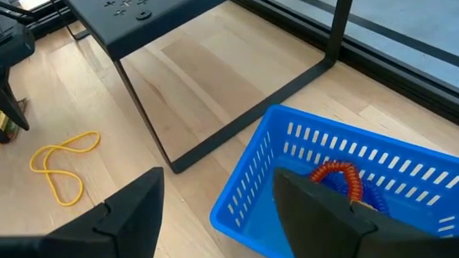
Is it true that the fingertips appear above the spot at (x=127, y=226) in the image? yes
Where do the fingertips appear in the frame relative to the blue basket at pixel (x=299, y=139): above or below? below
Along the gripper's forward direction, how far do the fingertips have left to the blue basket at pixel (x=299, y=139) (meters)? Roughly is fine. approx. 0.12 meters
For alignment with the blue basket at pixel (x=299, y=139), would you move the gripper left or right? right
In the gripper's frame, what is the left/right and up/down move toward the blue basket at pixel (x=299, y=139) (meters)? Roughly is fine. right by 0.08 meters, then down by 0.03 meters
